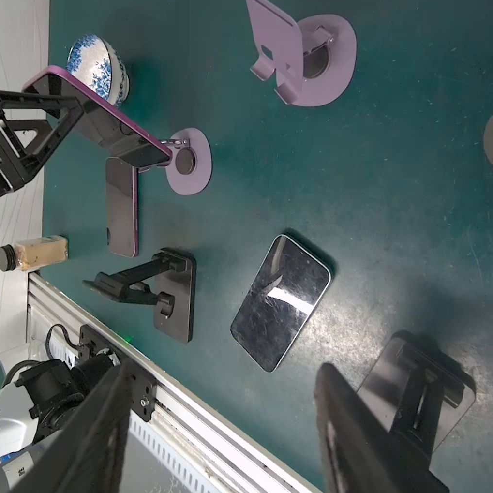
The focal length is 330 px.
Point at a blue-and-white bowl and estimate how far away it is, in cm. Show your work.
Position in the image: (95, 63)
Edge pixels: (72, 45), (129, 88)
Size in pixels = sqrt((129 - 72)^2 + (88 - 45)^2) = 71 px
Real size: about 10.8 cm
Distance from the camera = focal length * real size / size in pixels = 330 * 10.8 / 71 = 50.2 cm
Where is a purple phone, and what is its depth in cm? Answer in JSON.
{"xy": [104, 125], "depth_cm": 32.9}
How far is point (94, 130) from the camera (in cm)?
34.1
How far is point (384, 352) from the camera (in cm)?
30.3
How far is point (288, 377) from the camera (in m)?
0.371
